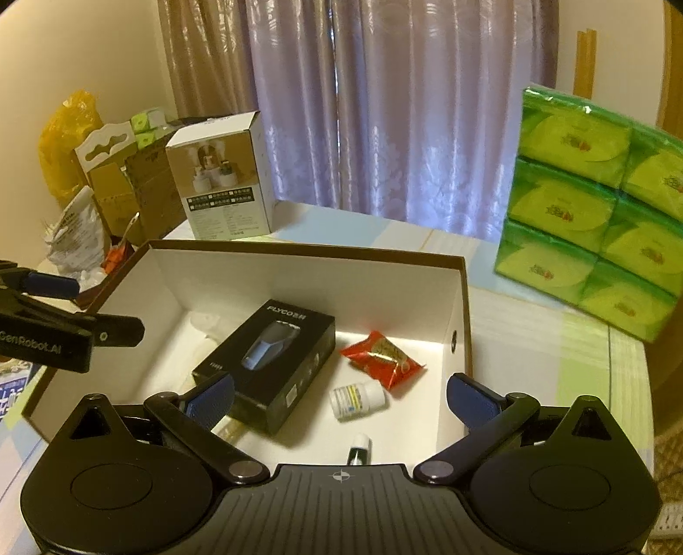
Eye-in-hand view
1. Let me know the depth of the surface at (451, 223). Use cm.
136.7 centimetres
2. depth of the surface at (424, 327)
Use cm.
32.2 centimetres
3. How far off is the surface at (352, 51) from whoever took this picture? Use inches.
41.6 inches
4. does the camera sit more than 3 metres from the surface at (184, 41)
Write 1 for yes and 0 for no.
0
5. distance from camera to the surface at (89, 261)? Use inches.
35.3 inches
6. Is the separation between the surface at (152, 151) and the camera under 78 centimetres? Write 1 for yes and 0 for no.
0
